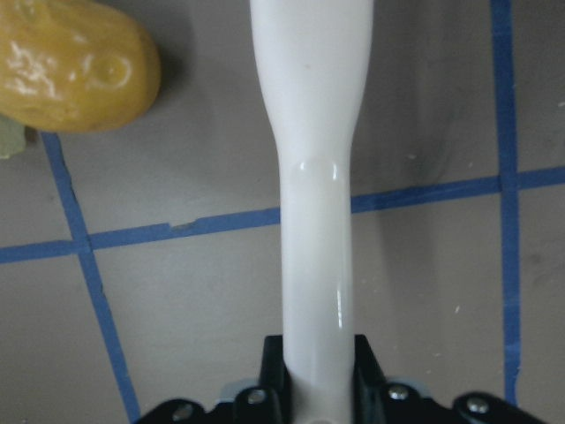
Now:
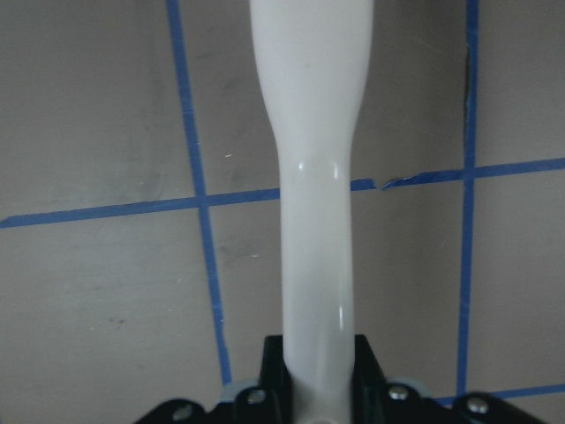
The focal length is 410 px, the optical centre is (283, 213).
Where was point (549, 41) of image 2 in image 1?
out of view
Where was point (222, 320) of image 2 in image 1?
[520, 368]
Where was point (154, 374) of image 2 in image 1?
out of view
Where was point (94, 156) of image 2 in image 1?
hidden
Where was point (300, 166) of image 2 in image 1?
moved
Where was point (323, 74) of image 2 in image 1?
moved
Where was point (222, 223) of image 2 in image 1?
[544, 215]
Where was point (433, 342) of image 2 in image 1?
out of view
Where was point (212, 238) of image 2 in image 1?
[525, 239]
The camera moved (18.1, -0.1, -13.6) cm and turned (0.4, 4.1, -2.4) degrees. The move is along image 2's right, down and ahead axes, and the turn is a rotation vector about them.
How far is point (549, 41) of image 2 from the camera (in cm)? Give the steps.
Same point in image 1: out of view, so can't triangulate
Estimated depth ≈ 33.0 cm
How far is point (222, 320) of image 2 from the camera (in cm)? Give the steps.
Same point in image 1: (520, 368)
Lens distortion: small
With the camera's turn undone = (520, 368) rotated by (-0.4, -4.1, 2.4) degrees = (477, 374)
Parallax in x = 477 - 222 = 255 px
Pixels from centre = 477 - 283 = 194 px
Depth = (focal length × move right - pixels from centre × move ahead) / parallax = (410 × 18.1 - 194 × (-13.6)) / 255 = (7421 - (-2638.4)) / 255 = 10059.4 / 255 = 39.4 cm
